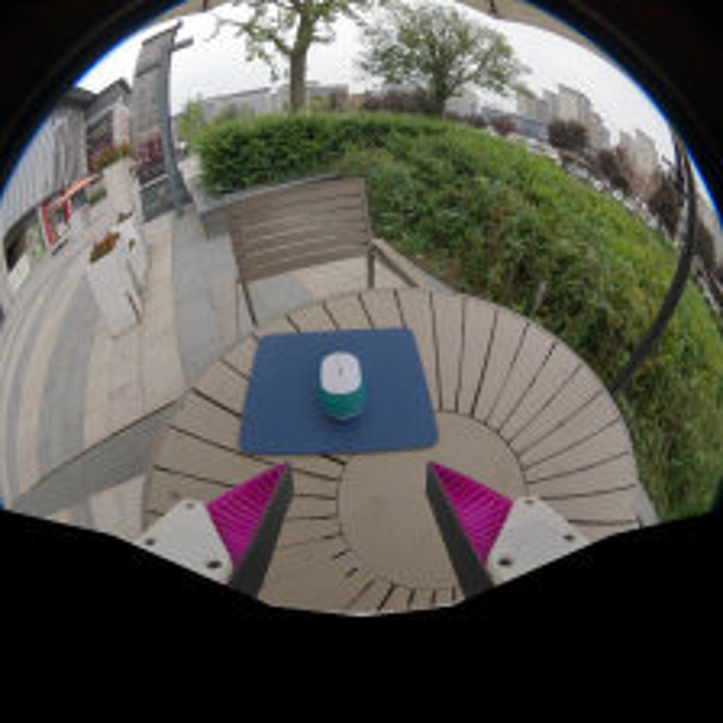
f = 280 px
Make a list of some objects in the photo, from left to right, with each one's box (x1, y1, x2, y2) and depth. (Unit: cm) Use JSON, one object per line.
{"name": "brown slatted chair", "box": [226, 178, 426, 326], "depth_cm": 80.9}
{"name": "blue mouse pad", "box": [239, 329, 439, 455], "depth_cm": 36.0}
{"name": "teal and white computer mouse", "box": [320, 352, 365, 420], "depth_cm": 36.5}

